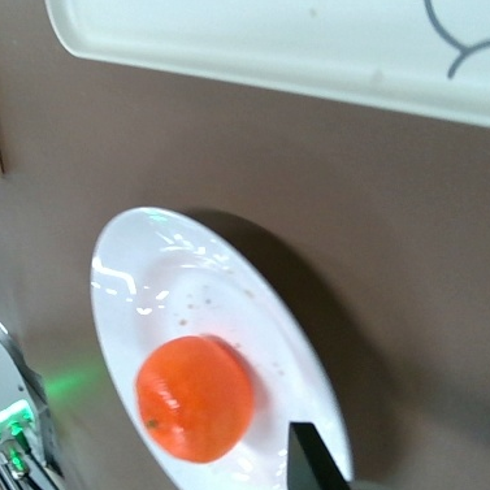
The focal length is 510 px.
From where the picture was taken, the orange at pixel (195, 393) is about 0.277 m away.
The white plate at pixel (169, 280) sits 0.327 m from the camera.
A gripper closing on the orange at pixel (195, 393) needs an opening of about 0.069 m.
